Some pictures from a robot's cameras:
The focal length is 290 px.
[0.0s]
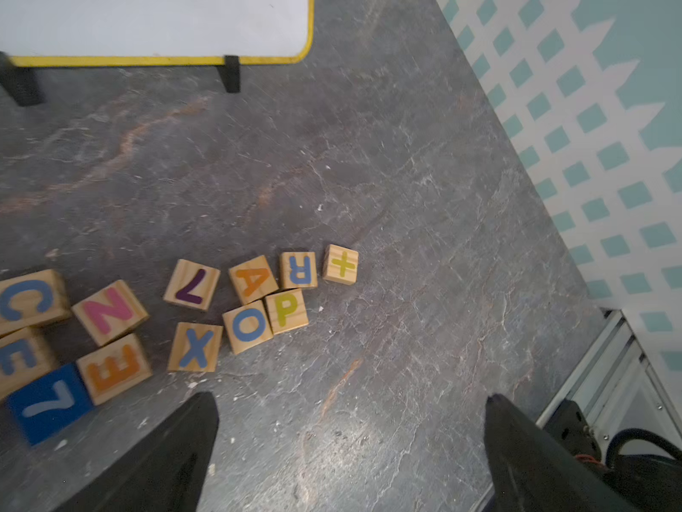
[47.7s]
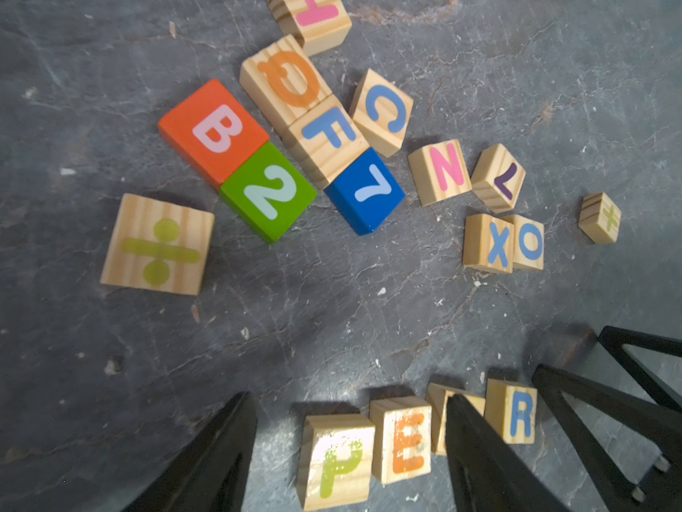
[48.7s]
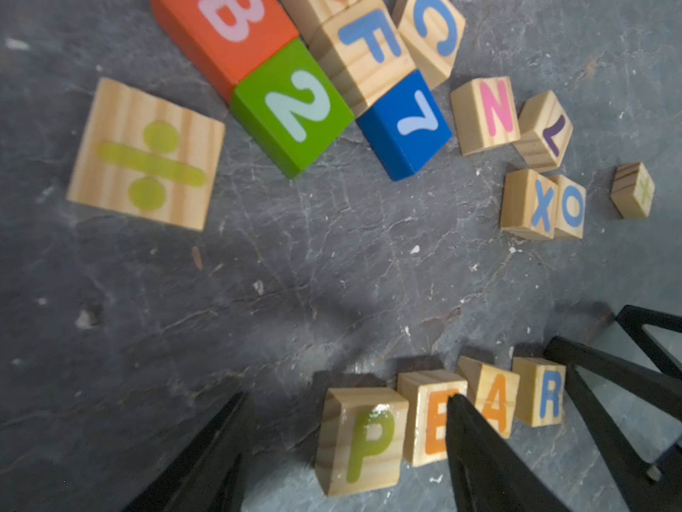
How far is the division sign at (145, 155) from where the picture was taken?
Approx. 0.075 meters.
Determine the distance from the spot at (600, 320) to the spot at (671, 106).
Approx. 0.240 meters.
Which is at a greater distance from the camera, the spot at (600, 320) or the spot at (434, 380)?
The spot at (600, 320).
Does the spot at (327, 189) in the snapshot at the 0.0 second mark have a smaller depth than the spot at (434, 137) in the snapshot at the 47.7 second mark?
No.
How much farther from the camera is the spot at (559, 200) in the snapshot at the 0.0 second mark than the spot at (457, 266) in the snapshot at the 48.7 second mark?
0.343 meters.
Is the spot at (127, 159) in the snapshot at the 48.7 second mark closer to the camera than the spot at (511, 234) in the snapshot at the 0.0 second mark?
Yes.
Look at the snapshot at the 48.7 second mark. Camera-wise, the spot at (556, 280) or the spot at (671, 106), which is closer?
The spot at (556, 280).
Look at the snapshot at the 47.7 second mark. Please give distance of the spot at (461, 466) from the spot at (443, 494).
Approx. 0.107 meters.
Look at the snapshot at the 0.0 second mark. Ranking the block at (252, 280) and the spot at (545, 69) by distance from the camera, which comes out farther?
The spot at (545, 69).
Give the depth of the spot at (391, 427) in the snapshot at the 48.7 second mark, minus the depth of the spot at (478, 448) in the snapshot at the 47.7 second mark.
0.038 meters.
